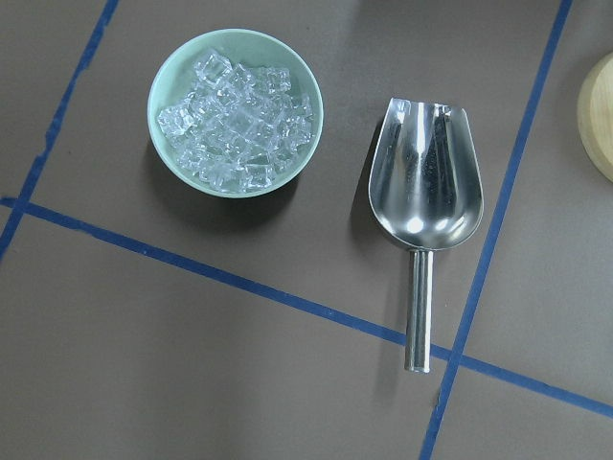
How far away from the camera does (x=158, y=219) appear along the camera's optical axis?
386mm

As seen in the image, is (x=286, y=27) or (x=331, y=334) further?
(x=286, y=27)

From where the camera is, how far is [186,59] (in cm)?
35.4

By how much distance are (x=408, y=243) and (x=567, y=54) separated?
0.265 m

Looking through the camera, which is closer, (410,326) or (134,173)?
(410,326)

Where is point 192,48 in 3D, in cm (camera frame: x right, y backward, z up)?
(-9.1, -35.1, 14.3)

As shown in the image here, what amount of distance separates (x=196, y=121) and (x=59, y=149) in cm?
12.9

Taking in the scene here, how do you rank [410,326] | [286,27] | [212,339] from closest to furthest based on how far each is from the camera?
1. [410,326]
2. [212,339]
3. [286,27]

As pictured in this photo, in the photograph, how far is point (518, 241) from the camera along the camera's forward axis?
1.350ft

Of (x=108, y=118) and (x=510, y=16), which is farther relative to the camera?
(x=510, y=16)

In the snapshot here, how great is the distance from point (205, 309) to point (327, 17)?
0.291 meters

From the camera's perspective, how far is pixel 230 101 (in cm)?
36.7

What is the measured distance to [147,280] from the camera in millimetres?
380

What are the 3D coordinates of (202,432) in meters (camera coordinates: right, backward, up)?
(-0.088, -0.371, -0.171)

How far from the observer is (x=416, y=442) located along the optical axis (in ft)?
1.263

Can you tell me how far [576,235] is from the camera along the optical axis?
41.6 centimetres

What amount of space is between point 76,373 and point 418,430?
29.5 centimetres

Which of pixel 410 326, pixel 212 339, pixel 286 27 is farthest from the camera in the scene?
pixel 286 27

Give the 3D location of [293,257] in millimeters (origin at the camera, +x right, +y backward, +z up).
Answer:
(-13, -393, -26)

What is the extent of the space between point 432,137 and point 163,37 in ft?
0.855

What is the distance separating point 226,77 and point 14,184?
20.4cm

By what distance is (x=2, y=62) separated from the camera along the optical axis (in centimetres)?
38.9

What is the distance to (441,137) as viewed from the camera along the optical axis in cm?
39.6
